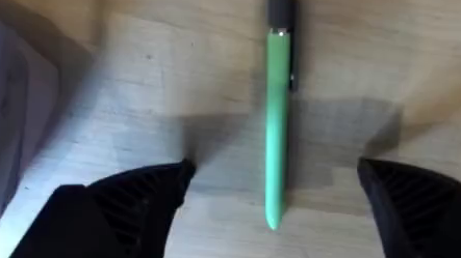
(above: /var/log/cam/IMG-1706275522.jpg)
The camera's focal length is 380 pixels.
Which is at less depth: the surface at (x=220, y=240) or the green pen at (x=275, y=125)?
The green pen at (x=275, y=125)
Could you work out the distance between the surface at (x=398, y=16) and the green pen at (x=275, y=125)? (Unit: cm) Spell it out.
Eight centimetres
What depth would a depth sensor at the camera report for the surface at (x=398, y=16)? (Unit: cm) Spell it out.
Seventeen centimetres
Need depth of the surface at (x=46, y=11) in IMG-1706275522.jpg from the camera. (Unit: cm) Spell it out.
Eighteen centimetres
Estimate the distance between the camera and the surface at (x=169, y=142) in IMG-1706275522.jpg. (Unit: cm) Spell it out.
Twenty centimetres
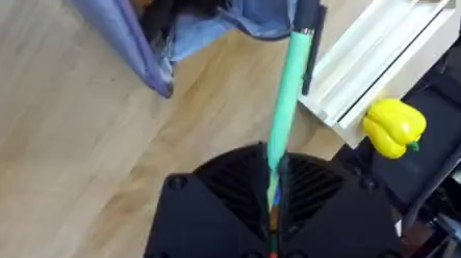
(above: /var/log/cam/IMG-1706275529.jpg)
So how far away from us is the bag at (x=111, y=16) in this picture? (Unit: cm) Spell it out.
Sixteen centimetres
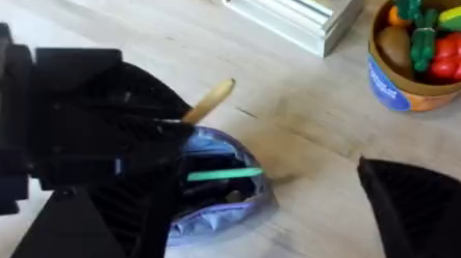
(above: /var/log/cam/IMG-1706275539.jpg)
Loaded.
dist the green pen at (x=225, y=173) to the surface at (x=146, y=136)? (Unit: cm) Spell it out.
Nineteen centimetres
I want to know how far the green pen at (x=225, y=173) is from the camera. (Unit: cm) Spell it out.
Forty-two centimetres
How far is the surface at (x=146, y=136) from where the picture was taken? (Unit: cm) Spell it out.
Twenty-four centimetres
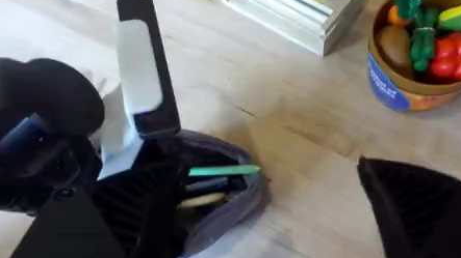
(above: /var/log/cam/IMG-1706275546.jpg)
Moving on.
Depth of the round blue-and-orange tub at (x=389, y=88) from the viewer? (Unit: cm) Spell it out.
Forty-three centimetres
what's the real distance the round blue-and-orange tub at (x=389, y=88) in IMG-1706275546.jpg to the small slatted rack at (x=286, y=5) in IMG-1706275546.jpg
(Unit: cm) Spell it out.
Twenty centimetres
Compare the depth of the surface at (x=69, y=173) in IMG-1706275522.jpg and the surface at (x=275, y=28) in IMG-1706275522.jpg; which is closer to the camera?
The surface at (x=275, y=28) in IMG-1706275522.jpg
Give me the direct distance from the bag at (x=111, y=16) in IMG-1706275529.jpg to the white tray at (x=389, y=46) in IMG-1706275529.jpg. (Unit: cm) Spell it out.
Thirty-two centimetres
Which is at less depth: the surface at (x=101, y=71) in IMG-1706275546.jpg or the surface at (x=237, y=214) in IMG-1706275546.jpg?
The surface at (x=237, y=214) in IMG-1706275546.jpg
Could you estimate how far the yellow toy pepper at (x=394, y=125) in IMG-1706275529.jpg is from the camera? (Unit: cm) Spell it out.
Thirty-seven centimetres
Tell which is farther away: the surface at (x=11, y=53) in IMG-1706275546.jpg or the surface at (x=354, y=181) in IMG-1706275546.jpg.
The surface at (x=11, y=53) in IMG-1706275546.jpg
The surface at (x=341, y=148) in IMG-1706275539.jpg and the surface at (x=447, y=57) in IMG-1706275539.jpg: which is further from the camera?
The surface at (x=341, y=148) in IMG-1706275539.jpg
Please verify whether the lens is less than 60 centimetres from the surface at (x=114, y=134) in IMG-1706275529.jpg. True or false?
True
